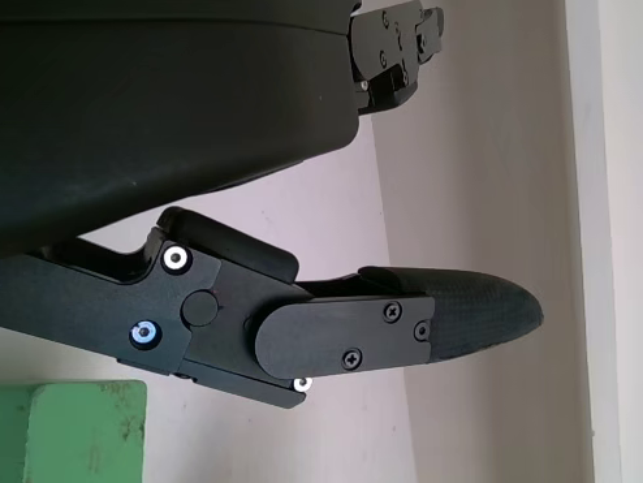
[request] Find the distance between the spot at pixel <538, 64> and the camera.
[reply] 46.4 centimetres
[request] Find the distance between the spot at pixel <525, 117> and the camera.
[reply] 47.8 centimetres
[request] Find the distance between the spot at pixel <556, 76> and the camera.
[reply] 46.0 centimetres
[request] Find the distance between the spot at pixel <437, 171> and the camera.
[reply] 51.9 centimetres
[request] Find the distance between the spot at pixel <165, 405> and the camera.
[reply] 23.6 centimetres
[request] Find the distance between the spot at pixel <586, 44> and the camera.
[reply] 43.4 centimetres
